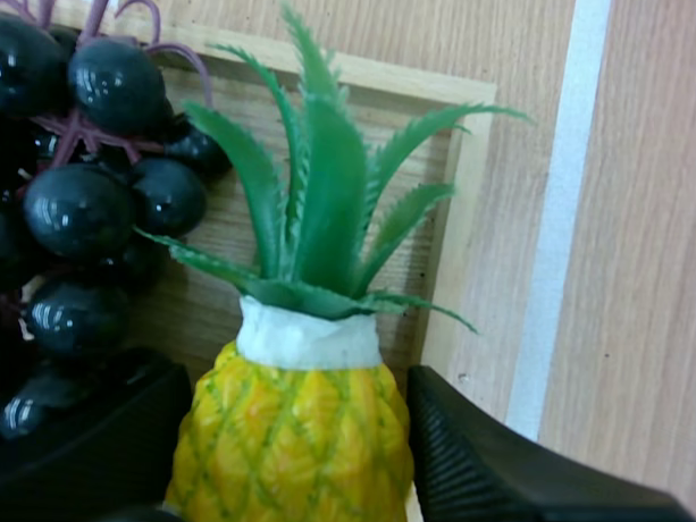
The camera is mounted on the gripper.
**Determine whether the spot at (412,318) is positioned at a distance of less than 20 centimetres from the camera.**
yes

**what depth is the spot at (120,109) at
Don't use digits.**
ten centimetres

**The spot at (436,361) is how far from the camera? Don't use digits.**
twelve centimetres

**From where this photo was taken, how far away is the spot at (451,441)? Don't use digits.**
eight centimetres

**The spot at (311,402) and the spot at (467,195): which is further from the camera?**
the spot at (467,195)

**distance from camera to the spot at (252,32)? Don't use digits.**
fifteen centimetres

